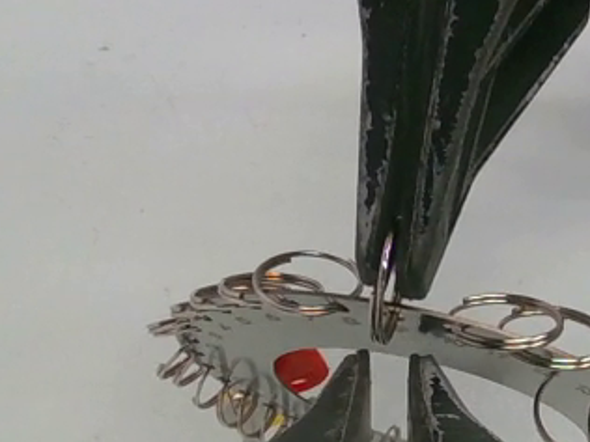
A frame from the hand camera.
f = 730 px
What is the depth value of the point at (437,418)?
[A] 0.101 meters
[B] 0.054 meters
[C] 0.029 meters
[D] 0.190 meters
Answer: [A]
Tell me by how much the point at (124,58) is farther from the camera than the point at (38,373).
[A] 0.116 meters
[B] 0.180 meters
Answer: [B]
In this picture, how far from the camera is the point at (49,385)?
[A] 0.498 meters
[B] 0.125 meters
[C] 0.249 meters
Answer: [A]
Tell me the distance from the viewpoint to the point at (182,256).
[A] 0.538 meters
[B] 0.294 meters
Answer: [A]
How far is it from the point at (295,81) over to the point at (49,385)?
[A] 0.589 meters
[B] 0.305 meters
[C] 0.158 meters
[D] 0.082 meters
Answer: [B]
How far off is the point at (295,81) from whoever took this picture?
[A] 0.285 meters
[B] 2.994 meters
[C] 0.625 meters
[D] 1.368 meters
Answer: [C]
